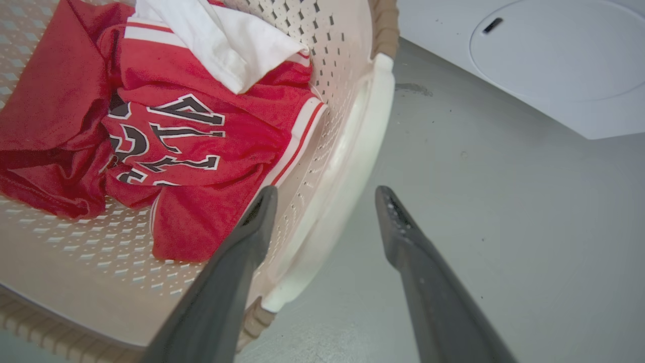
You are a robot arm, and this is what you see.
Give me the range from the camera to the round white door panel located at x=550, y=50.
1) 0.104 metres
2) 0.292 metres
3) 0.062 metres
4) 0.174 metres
4
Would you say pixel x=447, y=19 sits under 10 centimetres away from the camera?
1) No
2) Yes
1
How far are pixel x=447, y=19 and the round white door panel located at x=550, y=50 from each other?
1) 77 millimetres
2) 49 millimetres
1
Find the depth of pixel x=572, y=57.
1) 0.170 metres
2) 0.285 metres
1
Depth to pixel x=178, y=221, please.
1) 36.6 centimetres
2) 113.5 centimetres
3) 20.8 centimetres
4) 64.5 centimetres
3
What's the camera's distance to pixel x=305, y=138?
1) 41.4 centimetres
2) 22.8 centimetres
2
